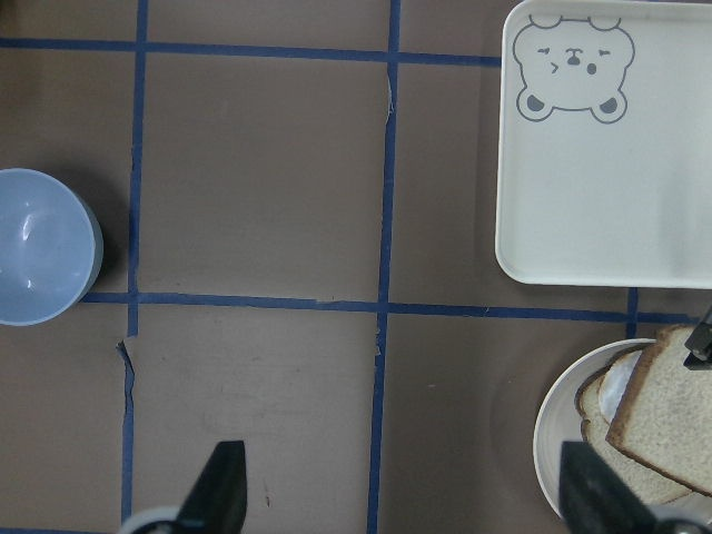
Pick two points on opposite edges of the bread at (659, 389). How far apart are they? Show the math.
True size: about 12.4 cm
Edges: (659, 333), (659, 472)
Size in pixels = 472 - 333 = 139 px
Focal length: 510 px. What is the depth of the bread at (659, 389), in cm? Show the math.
Depth = focal length * true size / size in pixels = 510 * 12.4 / 139 = 45.5 cm
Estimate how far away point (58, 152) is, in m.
0.492
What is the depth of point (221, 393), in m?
0.497
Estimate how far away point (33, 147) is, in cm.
49.2
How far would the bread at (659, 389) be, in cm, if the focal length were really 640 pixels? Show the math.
Depth = focal length * true size / size in pixels = 640 * 12.4 / 139 = 57.1 cm
